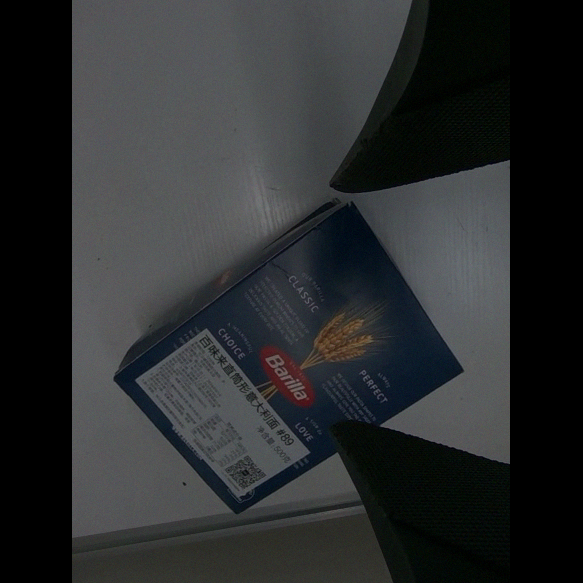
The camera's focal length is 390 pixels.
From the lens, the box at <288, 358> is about twenty-five centimetres away.
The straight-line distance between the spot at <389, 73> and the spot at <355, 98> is twenty-two centimetres.
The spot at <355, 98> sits twenty-eight centimetres from the camera.
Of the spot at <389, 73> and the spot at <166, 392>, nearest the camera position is the spot at <389, 73>.
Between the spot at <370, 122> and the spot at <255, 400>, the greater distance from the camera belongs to the spot at <255, 400>.
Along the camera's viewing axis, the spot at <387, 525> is nine centimetres out.
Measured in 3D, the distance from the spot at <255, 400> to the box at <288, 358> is four centimetres.
